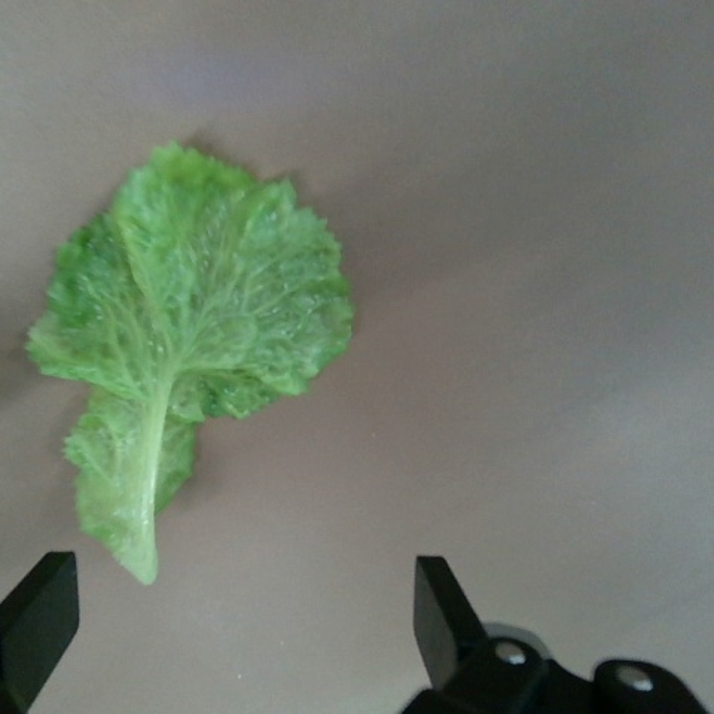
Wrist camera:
How far does the hand have to reach forward to get level with the lettuce leaf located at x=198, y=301?
A: 6.1 centimeters
B: 2.9 centimeters
A
Sideways move to line up with the lettuce leaf, please.
A: 2.3 centimeters right
B: 2.3 centimeters left
B
In this camera frame, is the lettuce leaf above or below where the gripper is pointing, i.e. should it move up or down?
A: down
B: up
B
